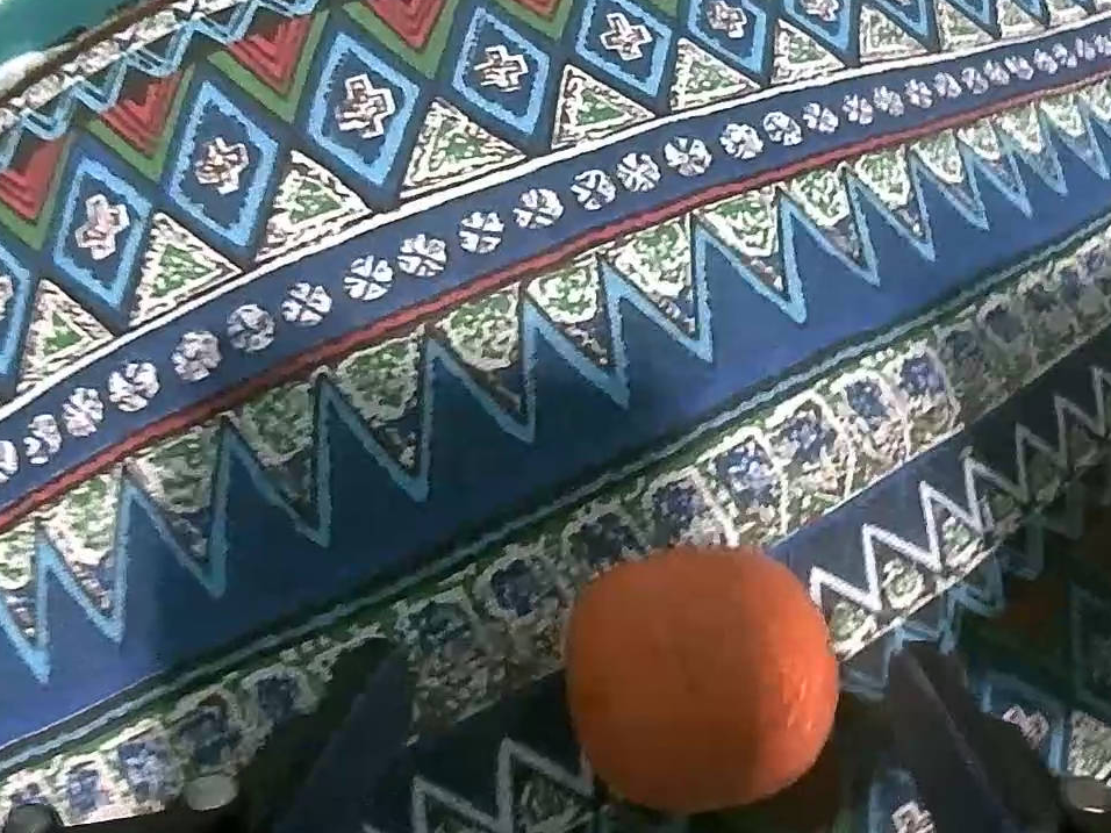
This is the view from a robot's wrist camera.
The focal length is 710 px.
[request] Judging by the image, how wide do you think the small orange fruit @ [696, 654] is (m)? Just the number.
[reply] 0.04
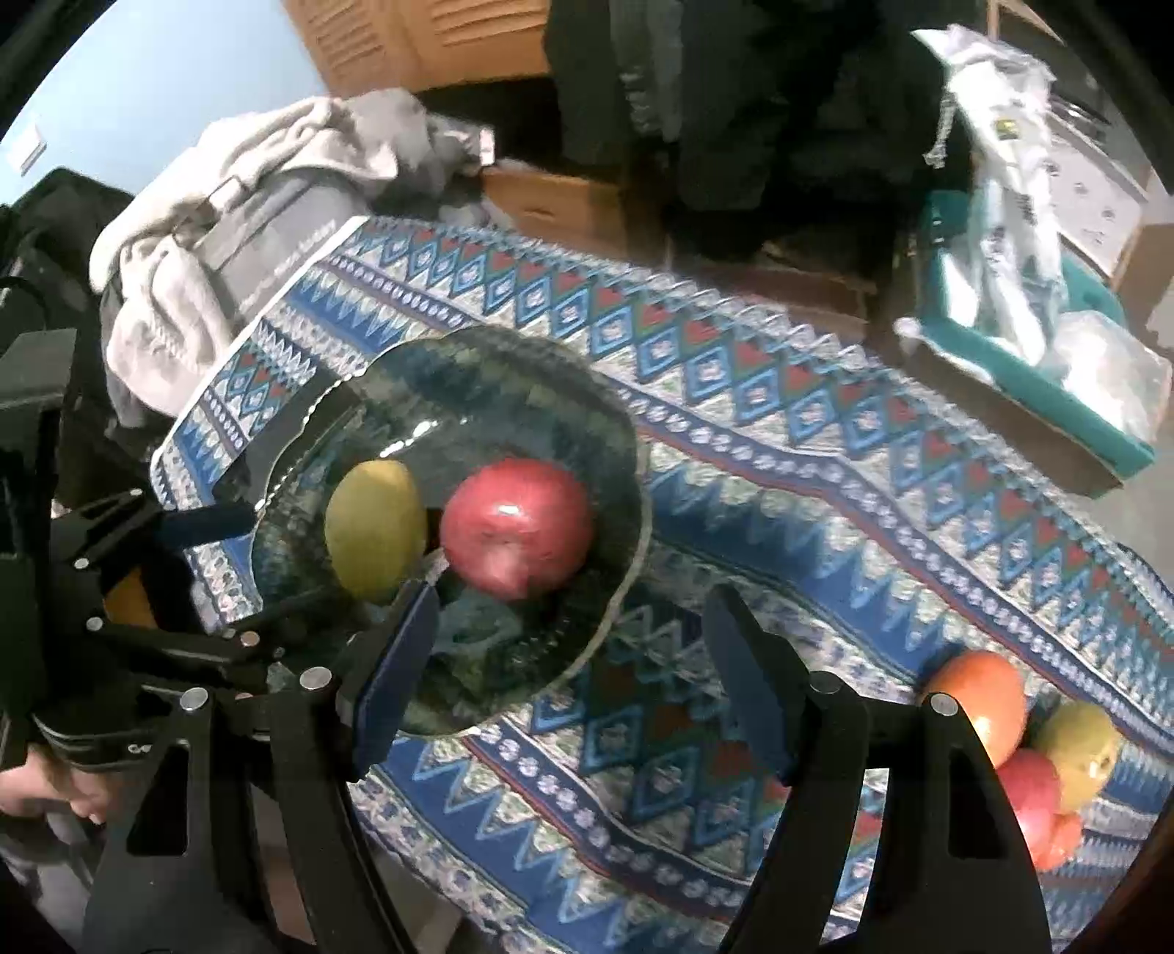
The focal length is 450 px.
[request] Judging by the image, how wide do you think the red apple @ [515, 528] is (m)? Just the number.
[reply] 0.07
